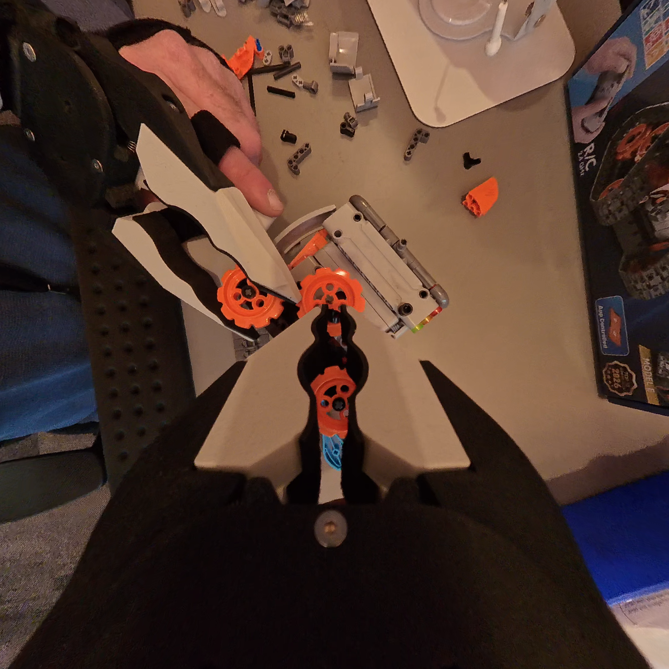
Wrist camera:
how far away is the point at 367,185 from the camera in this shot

approx. 295 mm

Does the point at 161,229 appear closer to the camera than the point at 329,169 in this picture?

yes

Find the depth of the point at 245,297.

approx. 160 mm

